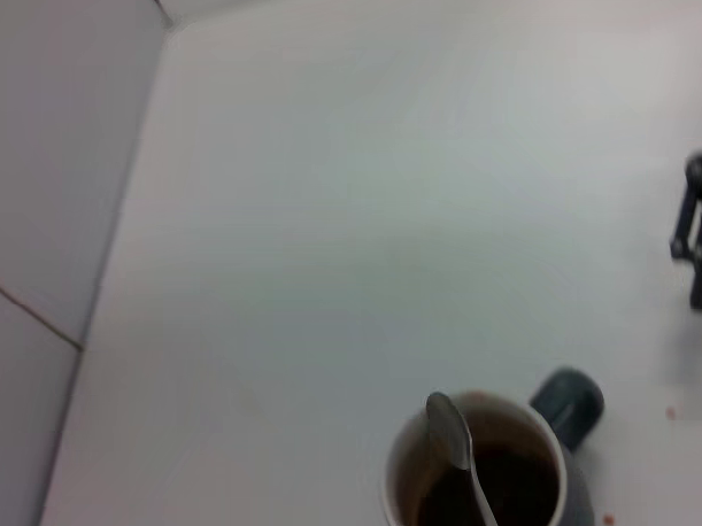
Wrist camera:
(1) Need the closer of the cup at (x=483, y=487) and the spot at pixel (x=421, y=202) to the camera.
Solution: the cup at (x=483, y=487)
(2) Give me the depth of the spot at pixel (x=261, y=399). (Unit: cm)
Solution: 45.0 cm
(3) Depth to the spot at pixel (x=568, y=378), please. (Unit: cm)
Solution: 32.5 cm
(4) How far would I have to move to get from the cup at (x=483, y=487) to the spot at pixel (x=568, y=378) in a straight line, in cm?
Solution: 7.9 cm
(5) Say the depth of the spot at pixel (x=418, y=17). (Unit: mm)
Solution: 623 mm
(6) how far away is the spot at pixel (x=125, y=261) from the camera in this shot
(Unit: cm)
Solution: 56.4 cm
